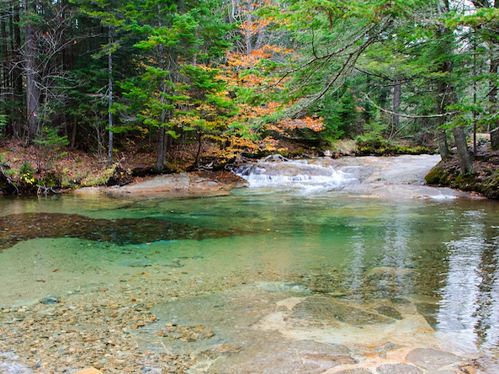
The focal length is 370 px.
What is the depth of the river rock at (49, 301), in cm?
458.2
